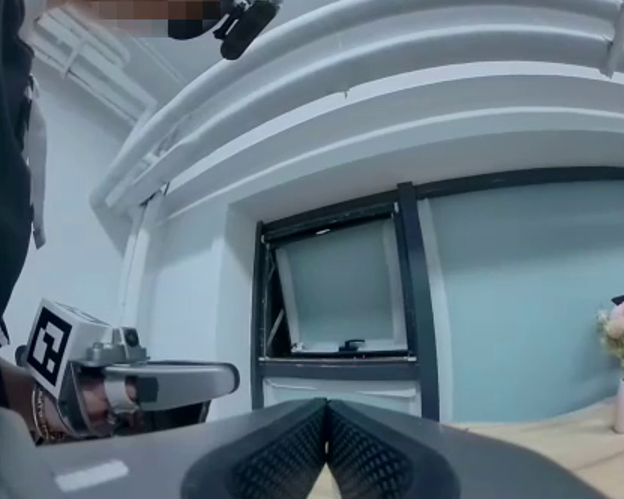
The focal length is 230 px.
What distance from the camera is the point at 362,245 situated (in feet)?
4.41

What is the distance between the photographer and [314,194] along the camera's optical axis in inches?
49.79

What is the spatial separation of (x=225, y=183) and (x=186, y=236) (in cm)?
44.1

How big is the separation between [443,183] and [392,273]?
572 millimetres

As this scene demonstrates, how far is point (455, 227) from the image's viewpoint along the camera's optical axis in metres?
1.06

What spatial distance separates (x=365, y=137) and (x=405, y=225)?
0.48m

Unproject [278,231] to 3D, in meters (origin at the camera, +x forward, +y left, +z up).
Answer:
(1.450, 0.215, 0.117)

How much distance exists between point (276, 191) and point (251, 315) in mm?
731

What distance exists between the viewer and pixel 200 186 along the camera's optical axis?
1479mm

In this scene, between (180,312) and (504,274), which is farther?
(180,312)

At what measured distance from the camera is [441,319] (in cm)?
92.5

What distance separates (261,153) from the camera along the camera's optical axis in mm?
1263

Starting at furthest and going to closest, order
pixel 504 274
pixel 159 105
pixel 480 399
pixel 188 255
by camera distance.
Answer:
pixel 159 105 > pixel 188 255 > pixel 504 274 > pixel 480 399

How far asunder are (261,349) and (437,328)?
0.97 meters

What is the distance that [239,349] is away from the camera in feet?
3.74

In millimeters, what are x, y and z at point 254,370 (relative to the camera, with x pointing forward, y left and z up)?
(1174, 348, -695)

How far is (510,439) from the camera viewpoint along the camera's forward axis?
32.6 cm

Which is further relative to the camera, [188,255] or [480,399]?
[188,255]

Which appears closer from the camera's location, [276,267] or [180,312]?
[180,312]

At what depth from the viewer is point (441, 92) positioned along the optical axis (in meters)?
0.86

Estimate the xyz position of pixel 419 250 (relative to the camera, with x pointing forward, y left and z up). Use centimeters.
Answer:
(99.1, -49.8, 0.4)

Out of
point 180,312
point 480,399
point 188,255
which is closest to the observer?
point 480,399

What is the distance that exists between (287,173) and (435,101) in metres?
0.81
